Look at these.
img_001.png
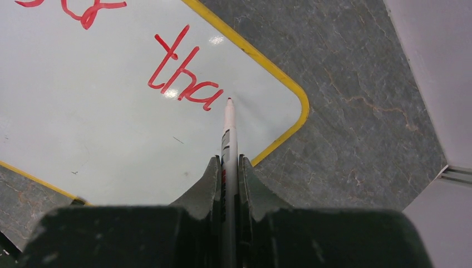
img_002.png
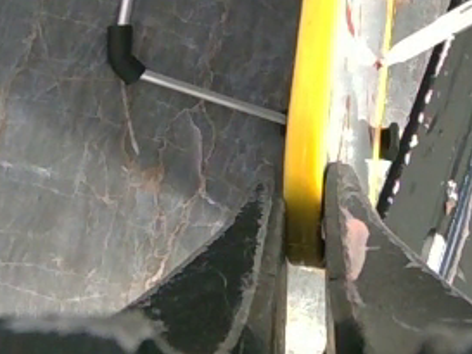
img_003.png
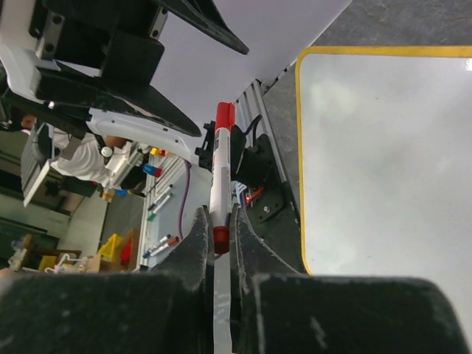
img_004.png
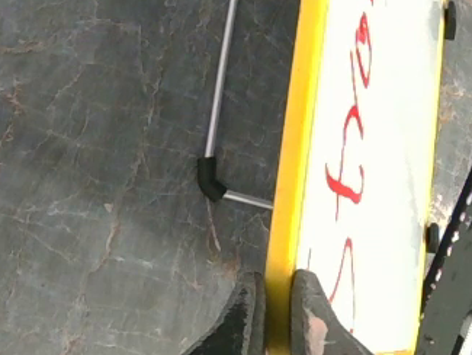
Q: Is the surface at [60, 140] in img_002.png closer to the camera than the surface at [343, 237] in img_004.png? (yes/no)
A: no
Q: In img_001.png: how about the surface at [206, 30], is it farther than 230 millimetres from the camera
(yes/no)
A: no
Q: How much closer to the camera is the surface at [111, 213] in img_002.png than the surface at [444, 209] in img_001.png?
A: 170 millimetres
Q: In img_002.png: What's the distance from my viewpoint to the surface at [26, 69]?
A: 301 millimetres
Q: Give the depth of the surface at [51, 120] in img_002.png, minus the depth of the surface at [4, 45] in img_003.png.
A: 98 millimetres
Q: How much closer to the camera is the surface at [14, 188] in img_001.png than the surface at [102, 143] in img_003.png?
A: 1132 millimetres
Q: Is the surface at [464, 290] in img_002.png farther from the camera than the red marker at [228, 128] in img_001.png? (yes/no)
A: yes
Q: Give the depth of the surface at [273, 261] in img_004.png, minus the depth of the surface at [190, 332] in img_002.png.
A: 63 millimetres
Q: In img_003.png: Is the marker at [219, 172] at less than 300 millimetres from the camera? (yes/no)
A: yes
